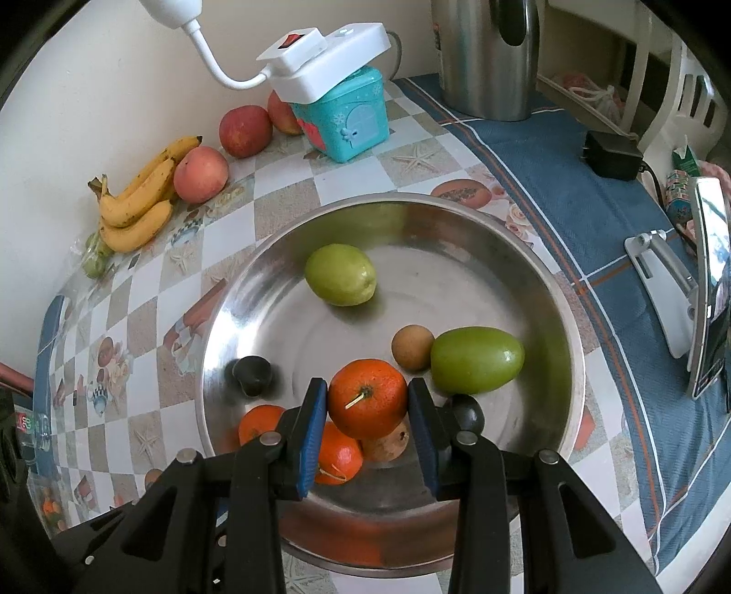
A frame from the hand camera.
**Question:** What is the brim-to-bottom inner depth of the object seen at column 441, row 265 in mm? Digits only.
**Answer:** 32

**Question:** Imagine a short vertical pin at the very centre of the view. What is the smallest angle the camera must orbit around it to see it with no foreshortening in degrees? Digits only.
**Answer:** 62

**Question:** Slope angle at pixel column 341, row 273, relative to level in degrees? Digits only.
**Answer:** 19

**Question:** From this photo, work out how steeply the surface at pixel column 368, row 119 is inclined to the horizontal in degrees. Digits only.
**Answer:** 88

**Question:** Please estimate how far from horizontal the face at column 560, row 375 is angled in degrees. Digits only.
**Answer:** 66

